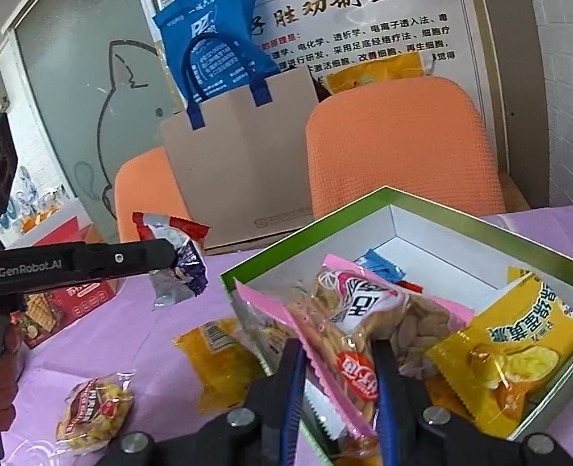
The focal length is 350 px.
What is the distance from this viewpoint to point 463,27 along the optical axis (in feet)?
2.37

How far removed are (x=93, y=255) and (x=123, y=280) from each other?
1.559 ft

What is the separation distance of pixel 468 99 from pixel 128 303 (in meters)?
0.69

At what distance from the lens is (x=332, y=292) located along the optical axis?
0.450 feet

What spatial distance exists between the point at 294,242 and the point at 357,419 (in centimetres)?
26.7

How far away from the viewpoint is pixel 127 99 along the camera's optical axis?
3.840 feet

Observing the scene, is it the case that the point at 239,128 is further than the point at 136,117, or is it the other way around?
the point at 136,117

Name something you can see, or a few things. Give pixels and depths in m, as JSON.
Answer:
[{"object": "pink-edged snack bag", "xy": [351, 325], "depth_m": 0.117}]

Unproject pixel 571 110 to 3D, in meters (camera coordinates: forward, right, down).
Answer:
(0.580, 0.646, -0.309)

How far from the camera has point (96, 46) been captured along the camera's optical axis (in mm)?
1077

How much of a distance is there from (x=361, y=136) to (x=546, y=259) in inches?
19.07

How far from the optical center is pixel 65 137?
135.0 cm

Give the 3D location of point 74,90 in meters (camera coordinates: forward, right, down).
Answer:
(1.206, -0.923, -0.614)

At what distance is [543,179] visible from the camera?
2.773ft

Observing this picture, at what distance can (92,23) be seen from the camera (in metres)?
1.02

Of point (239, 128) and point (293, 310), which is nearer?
point (293, 310)

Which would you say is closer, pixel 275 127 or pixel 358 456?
pixel 358 456

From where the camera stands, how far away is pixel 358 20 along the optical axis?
79.6 centimetres
